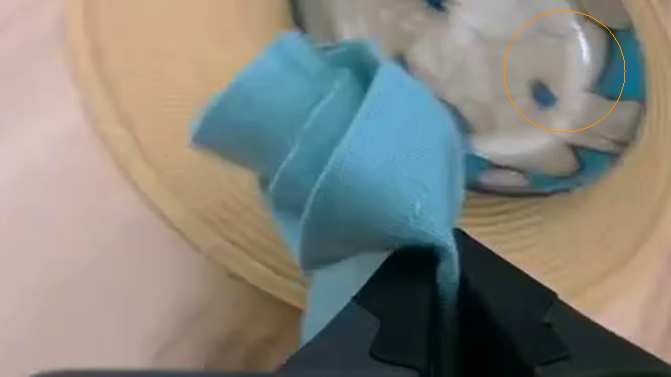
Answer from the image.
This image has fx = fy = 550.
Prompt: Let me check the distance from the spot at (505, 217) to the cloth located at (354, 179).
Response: 198 mm.

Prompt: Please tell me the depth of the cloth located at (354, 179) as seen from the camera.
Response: 92 mm.

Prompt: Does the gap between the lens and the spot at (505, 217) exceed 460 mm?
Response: No.

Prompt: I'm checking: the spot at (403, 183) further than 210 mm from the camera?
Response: No.

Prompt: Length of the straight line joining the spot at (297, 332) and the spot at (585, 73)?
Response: 222 mm.

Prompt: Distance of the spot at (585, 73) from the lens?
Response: 310 mm.

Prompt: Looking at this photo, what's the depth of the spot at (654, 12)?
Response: 361 mm.

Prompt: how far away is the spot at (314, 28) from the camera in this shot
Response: 261 mm.

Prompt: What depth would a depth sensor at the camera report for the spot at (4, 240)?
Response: 220 mm.

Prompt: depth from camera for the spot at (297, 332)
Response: 234 mm.

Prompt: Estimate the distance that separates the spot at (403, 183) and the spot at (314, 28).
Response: 187 mm.

